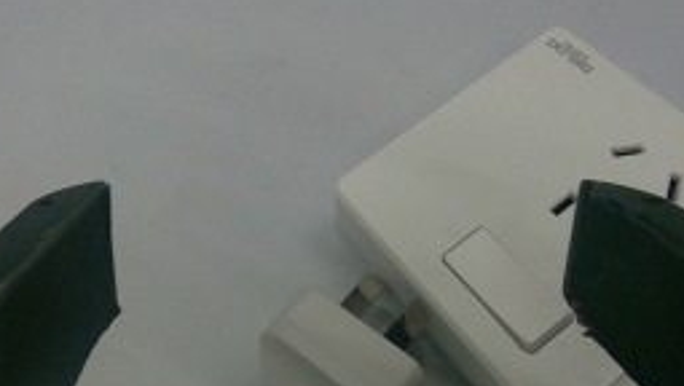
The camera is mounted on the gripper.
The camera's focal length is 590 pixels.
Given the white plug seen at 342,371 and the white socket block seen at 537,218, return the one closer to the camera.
Looks like the white plug.
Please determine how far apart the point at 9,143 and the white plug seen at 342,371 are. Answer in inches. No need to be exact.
Best guess: 6 in.
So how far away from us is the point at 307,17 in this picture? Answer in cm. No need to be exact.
Depth: 22 cm.
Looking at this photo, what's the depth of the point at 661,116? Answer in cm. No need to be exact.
The point at 661,116 sits about 16 cm away.
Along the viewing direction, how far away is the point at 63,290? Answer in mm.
Roughly 75 mm.
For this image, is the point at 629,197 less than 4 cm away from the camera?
No
